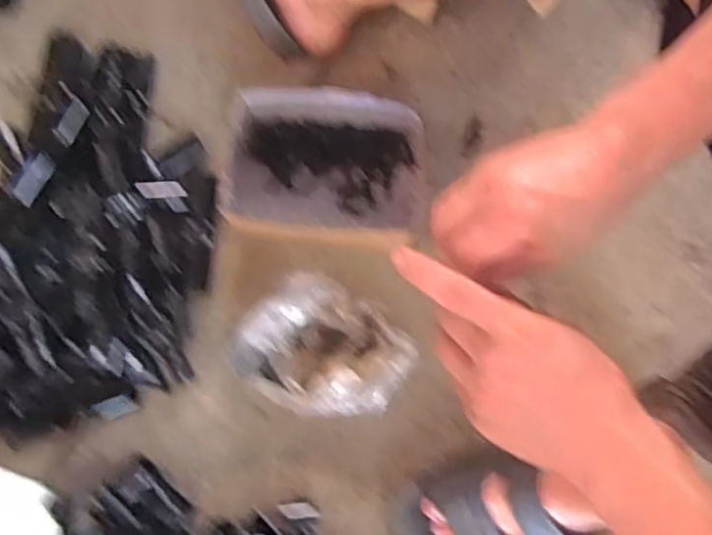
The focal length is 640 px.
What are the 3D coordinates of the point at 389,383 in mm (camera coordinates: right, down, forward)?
(34, 115, 662)

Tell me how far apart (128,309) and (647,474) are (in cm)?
49.9

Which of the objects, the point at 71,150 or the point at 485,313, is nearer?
the point at 485,313

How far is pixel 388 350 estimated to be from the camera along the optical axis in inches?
26.39

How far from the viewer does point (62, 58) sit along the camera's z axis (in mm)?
729

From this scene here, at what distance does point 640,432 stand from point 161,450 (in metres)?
0.496

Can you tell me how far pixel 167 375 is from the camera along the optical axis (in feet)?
2.173

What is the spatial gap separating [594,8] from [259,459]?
2.047 feet

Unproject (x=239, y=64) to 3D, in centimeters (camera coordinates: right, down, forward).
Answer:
(-13.9, -24.5, 74.9)

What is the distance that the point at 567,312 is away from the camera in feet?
2.318

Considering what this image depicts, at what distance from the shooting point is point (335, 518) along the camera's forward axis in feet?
2.183

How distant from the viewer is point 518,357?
1.234 feet

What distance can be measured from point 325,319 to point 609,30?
18.12 inches

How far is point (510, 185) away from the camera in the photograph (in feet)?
1.261

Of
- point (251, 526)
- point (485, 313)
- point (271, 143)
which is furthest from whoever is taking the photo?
point (271, 143)

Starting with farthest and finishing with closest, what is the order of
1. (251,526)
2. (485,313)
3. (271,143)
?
(271,143), (251,526), (485,313)

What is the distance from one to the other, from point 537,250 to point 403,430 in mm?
349

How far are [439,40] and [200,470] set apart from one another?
539mm

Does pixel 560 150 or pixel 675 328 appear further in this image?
pixel 675 328

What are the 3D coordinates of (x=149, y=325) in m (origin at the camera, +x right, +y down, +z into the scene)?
(-0.209, 0.056, 0.665)

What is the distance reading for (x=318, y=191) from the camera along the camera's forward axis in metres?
0.714

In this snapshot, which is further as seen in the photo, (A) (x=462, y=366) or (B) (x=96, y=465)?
(B) (x=96, y=465)

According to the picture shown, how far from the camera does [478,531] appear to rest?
632mm
